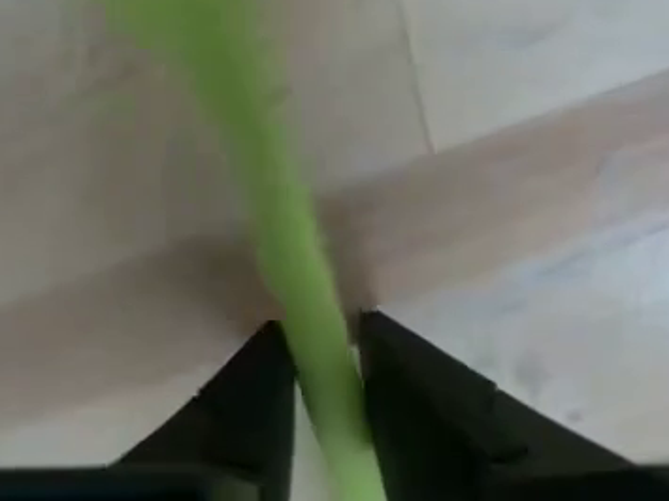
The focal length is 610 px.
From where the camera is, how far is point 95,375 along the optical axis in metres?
0.09

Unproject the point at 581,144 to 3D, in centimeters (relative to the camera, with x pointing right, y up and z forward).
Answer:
(3.4, 1.5, 8.9)

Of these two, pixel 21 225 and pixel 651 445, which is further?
pixel 651 445

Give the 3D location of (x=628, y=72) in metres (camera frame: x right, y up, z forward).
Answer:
(0.039, 0.024, 0.086)

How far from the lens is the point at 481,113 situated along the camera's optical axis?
0.275 ft

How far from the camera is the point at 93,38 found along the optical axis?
0.07 meters

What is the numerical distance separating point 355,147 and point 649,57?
4.1 centimetres

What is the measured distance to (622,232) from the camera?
9.7 centimetres

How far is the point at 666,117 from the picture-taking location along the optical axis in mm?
89

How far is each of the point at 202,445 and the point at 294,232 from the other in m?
0.03

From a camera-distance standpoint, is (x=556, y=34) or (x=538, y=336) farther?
(x=538, y=336)

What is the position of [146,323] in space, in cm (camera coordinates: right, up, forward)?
(-2.8, -1.1, 8.9)

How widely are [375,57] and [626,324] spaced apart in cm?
6.3

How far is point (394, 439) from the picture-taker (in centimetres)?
8.5

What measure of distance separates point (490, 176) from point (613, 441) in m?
0.06

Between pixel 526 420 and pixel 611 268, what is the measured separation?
4.0 cm

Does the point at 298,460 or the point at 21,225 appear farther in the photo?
the point at 298,460

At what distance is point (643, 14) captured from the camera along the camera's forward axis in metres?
0.08

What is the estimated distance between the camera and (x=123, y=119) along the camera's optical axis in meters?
0.08

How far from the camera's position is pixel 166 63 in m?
0.07
